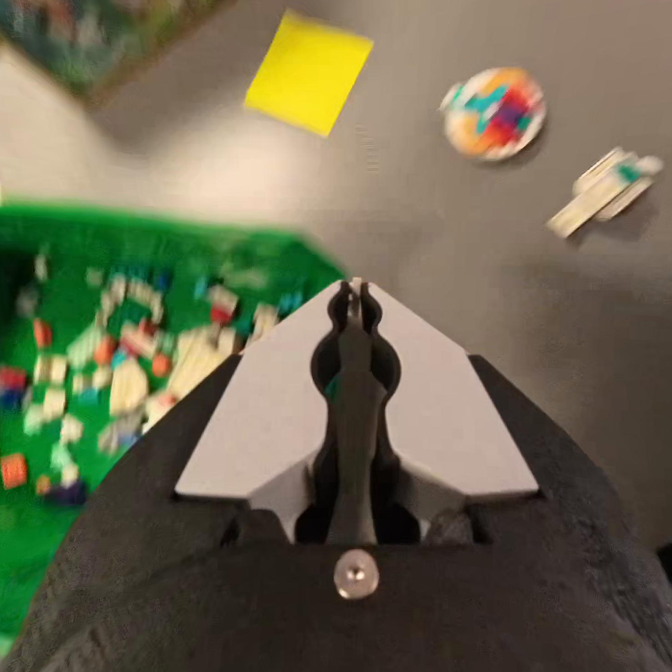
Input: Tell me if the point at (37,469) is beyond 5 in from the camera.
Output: Yes
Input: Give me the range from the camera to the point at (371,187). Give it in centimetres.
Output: Depth: 27 cm.
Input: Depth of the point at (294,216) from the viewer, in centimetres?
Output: Somewhere near 28 cm.
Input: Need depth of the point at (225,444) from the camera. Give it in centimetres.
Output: Approximately 7 cm.
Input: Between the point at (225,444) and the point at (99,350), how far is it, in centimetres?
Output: It comes to 26 cm.
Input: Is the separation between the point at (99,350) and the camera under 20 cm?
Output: No
